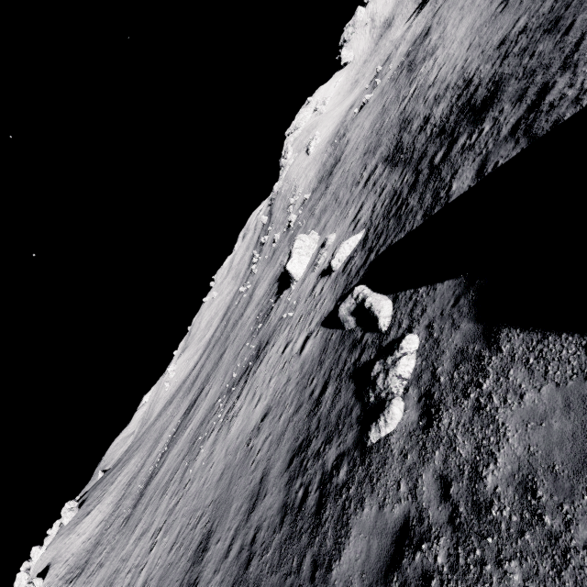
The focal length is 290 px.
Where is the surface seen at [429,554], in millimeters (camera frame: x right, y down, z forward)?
(2201, 4216, 4742)

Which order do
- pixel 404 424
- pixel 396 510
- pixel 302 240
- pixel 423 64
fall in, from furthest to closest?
1. pixel 423 64
2. pixel 302 240
3. pixel 404 424
4. pixel 396 510

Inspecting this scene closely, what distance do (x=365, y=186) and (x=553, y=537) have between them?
25.8 m

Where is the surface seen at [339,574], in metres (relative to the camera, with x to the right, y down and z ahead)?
(0.96, 5.82, 6.08)

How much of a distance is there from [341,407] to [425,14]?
271 ft

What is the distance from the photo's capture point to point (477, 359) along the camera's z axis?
5820mm

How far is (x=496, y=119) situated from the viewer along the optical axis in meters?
10.9

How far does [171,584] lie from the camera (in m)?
14.3

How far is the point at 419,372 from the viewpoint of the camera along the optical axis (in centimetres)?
712

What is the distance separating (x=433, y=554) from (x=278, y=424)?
985 centimetres

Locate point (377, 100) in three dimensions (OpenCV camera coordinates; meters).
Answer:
(14.56, -33.51, 50.94)

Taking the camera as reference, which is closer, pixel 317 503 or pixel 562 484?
pixel 562 484

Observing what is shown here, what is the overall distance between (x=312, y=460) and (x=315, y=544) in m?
2.40

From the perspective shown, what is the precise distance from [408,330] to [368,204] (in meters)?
15.4

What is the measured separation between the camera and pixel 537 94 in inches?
364

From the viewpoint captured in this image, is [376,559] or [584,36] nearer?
[376,559]

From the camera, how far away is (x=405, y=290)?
9953mm

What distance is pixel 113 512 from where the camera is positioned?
45.8m

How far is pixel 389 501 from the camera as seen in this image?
5.96 meters

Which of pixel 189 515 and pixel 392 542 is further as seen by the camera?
pixel 189 515

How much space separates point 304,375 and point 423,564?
9837mm

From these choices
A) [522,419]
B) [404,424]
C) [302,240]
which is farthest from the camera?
[302,240]

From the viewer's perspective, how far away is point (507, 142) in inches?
363
